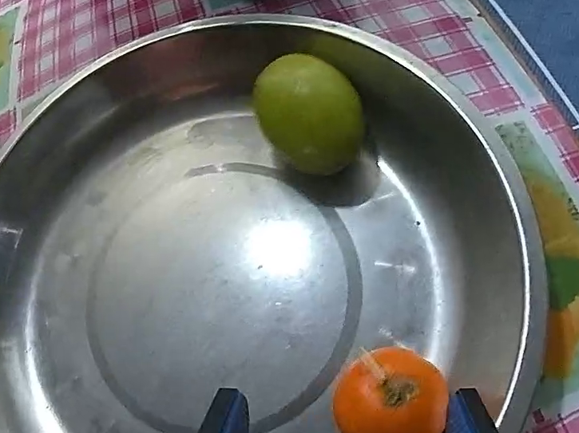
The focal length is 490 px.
Quick check: width of the green fruit at (307, 107), in centimeters? Return JSON. -> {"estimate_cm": 4}
Which of the green fruit at (307, 107) and the orange at (392, 398) is the camera farther from? Return JSON. -> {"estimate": "green fruit"}
